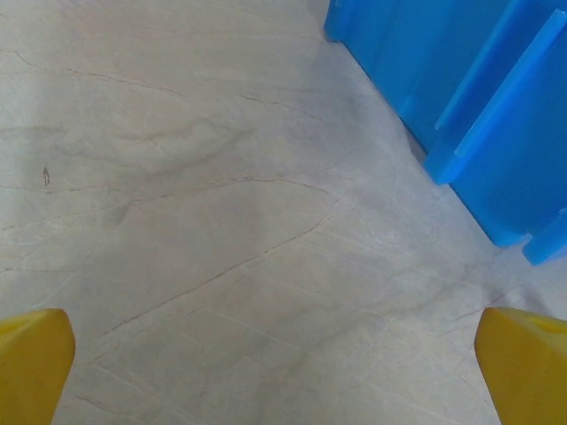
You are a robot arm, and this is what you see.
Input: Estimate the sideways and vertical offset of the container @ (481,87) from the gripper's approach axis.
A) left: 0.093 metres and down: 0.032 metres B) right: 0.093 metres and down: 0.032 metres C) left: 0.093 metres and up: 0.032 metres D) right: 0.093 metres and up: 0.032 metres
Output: D
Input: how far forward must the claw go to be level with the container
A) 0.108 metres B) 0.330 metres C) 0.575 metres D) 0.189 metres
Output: A
